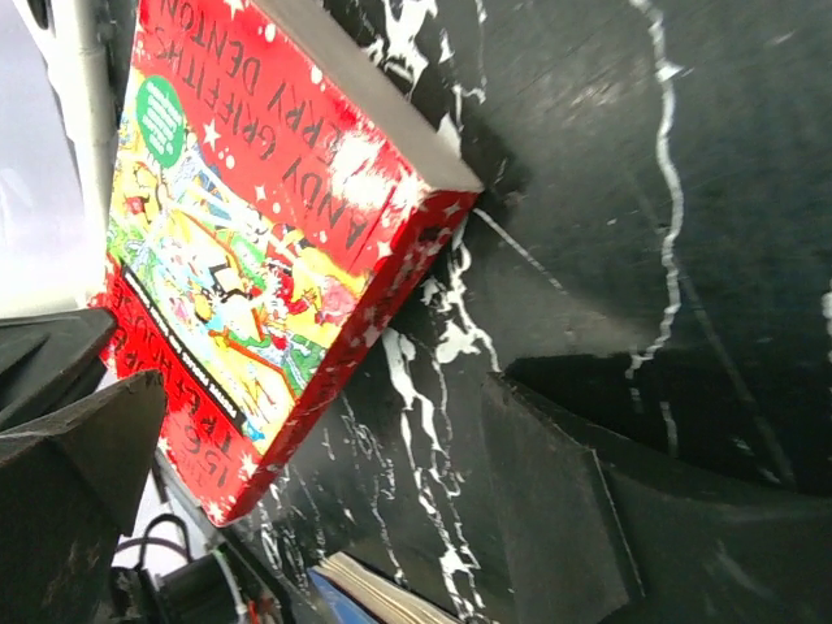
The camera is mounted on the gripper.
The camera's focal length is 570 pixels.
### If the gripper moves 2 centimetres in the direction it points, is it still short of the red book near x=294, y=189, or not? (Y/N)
Y

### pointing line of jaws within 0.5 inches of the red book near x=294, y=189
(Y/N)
N

